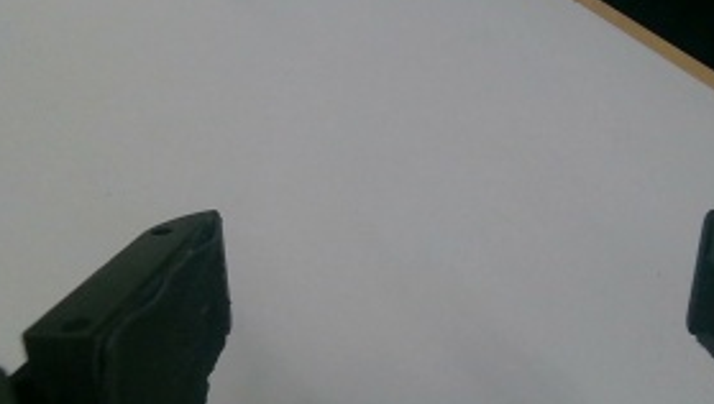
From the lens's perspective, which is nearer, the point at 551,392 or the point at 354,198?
the point at 551,392

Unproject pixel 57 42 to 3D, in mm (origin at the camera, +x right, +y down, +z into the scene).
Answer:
(-117, -63, 231)

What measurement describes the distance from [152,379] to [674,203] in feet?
0.845

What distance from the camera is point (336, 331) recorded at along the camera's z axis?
167 mm

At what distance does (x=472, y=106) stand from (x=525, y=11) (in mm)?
143

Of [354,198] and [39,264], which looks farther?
[354,198]

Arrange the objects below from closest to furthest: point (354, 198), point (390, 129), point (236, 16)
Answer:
point (354, 198), point (390, 129), point (236, 16)

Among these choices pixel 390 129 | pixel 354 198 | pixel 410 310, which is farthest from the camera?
pixel 390 129

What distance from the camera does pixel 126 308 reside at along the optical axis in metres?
0.067

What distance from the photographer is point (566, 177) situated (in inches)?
9.80

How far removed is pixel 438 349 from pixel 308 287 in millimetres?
45

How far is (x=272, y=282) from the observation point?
174 millimetres

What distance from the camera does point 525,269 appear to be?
0.664 feet

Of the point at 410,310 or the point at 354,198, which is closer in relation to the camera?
the point at 410,310

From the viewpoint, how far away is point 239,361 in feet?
0.506

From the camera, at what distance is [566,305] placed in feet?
0.637

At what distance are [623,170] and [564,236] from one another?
2.81 inches

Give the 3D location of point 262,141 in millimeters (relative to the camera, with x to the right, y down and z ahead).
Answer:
(-35, -23, 218)

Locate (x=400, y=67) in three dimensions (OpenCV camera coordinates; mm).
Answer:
(23, -68, 280)

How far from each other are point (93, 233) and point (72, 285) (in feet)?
0.061

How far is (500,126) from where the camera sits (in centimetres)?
26.5

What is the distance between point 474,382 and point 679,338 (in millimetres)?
89

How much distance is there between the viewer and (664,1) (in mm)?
1733
